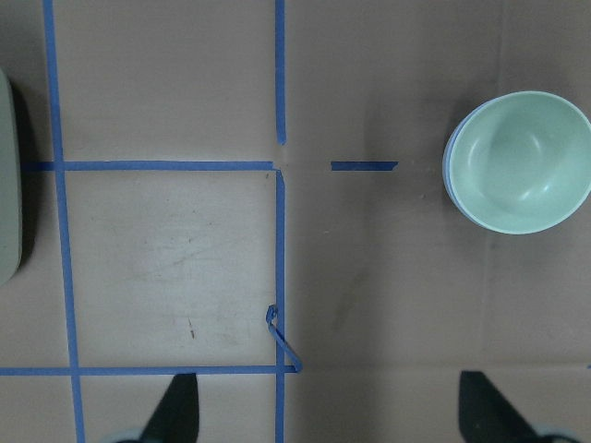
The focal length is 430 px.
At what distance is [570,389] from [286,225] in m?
0.393

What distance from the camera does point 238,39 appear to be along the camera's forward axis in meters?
0.428

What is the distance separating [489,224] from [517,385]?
0.716ft

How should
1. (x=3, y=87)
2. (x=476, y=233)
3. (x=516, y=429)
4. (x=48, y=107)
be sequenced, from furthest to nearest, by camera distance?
(x=476, y=233) → (x=48, y=107) → (x=3, y=87) → (x=516, y=429)

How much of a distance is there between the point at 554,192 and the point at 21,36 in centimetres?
55.4

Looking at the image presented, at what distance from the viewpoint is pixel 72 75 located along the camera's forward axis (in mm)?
430

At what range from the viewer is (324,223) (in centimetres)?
46.9

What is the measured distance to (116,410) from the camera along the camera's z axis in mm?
499

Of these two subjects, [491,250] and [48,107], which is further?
[491,250]

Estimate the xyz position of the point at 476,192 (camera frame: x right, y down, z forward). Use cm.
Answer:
(18.2, -2.9, 45.5)

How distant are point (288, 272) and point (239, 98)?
0.192 m

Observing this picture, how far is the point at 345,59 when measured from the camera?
1.430ft

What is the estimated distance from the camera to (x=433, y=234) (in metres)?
0.479

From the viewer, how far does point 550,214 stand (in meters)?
0.433

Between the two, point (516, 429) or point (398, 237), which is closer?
point (516, 429)

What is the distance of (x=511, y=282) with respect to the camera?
0.491 metres

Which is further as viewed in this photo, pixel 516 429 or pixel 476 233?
pixel 476 233

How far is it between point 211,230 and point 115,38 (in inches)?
8.35

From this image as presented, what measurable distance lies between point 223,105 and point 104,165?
0.457 feet

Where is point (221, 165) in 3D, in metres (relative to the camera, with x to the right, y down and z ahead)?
(-0.086, -0.057, 0.453)

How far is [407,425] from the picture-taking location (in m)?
0.519

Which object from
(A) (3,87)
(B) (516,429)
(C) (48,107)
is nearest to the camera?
(B) (516,429)

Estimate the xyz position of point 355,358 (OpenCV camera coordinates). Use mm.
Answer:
(61, 160, 500)
